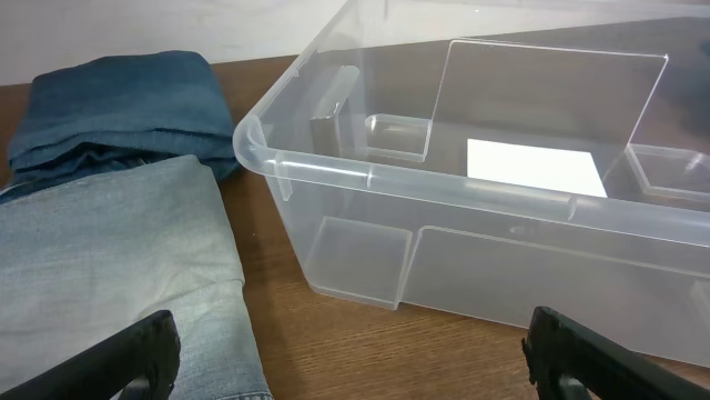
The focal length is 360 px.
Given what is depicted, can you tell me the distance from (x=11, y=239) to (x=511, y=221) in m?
0.340

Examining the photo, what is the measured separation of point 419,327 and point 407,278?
0.041 metres

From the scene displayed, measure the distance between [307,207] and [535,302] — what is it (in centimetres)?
14.4

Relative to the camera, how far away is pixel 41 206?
277 millimetres

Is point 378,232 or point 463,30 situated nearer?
point 378,232

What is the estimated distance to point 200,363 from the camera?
207 millimetres

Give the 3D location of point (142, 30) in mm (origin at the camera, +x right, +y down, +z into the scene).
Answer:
(-311, -247, 516)

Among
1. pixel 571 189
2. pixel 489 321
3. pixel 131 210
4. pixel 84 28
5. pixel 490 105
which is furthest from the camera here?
pixel 84 28

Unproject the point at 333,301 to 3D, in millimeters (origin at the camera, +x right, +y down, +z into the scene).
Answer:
(-17, 72, 257)

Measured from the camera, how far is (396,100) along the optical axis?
399mm

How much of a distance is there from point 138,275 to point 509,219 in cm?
24.9

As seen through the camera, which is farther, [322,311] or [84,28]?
[84,28]

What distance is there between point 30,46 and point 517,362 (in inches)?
27.72

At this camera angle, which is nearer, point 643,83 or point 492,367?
point 492,367

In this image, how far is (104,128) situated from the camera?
0.996 feet

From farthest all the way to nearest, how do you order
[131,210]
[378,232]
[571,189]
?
[571,189]
[131,210]
[378,232]

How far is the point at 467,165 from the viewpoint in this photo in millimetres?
358

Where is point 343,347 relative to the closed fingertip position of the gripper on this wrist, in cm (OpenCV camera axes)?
(-0.8, 6.1, 13.9)

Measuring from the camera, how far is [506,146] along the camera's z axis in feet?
1.242

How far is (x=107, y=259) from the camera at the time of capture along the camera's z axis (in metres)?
0.262

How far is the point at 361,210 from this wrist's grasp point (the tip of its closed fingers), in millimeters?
97

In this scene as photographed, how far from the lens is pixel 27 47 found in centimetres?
50.5

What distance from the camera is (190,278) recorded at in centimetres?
25.0

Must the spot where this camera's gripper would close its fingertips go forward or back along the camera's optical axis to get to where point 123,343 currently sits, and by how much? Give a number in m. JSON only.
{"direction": "back", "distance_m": 0.021}

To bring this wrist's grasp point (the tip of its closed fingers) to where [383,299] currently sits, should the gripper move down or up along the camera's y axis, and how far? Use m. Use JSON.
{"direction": "down", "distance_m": 0.034}

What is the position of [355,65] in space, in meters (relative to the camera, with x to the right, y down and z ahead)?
(-0.001, -0.122, 0.324)

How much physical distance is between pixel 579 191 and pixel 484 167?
0.086 metres
